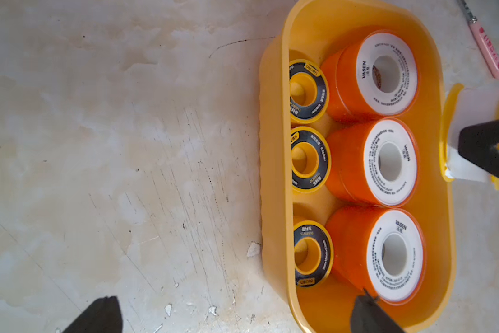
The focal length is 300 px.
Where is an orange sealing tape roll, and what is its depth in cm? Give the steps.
Pixel: (377, 236)
Edges: (333, 255), (424, 255)
Apparent size = 424 − 333 = 91 px
True size ≈ 7.6 cm
Distance from the camera = focal length × true size ÷ apparent size = 300 × 7.6 ÷ 91 = 25.1 cm
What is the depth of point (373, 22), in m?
0.264
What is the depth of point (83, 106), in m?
0.220
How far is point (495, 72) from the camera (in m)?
0.389
